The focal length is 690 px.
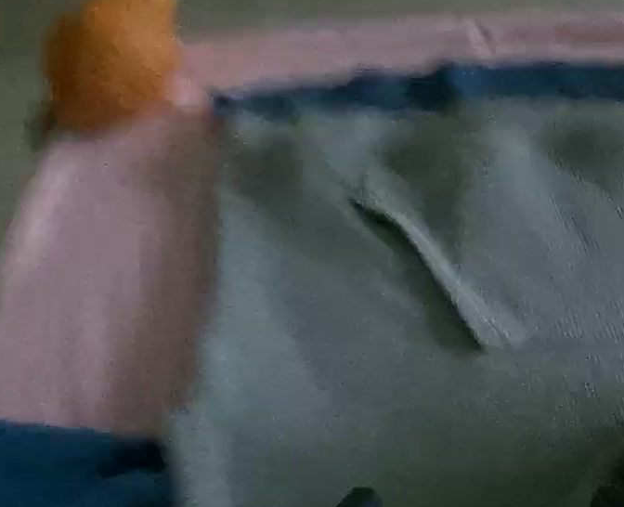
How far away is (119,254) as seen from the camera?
37.1 cm

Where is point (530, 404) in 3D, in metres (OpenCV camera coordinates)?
(0.090, 0.063, 0.271)

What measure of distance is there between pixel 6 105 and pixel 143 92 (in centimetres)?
107.8

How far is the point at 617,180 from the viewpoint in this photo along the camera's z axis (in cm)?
36.0

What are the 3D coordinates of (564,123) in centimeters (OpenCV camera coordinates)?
(14.9, -8.2, 39.3)

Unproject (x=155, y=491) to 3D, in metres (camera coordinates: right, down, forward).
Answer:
(-0.062, 0.086, 0.242)

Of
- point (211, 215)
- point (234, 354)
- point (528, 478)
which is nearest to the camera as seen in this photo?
point (528, 478)

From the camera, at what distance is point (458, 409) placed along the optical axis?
274 mm

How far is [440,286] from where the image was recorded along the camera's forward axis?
0.321 meters

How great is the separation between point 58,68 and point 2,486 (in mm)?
270

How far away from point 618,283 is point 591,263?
0.060ft

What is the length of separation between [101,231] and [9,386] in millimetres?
107

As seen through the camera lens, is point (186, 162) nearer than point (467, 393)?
No

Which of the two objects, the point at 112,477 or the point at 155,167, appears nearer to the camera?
the point at 112,477

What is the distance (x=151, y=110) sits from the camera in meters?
0.459

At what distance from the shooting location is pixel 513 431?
262 mm

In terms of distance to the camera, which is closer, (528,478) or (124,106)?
(528,478)

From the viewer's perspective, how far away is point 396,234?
346 mm

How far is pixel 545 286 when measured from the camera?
1.029ft

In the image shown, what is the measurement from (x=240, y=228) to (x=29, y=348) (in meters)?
0.128

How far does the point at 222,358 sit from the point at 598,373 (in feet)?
0.540

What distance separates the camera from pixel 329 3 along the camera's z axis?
1.450 meters

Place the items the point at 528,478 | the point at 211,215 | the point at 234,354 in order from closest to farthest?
the point at 528,478, the point at 234,354, the point at 211,215
